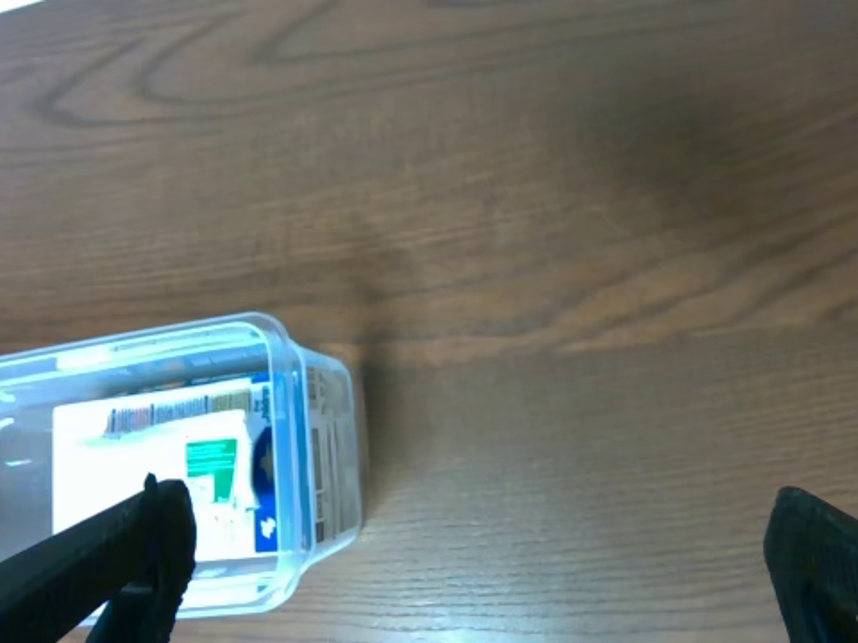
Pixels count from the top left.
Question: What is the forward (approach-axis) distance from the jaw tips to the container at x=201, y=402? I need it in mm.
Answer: 197

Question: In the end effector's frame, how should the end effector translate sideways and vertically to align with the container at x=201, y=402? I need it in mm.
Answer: left by 154; down by 102

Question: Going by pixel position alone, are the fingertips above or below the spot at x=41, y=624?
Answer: above

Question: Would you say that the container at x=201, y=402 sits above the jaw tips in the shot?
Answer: yes

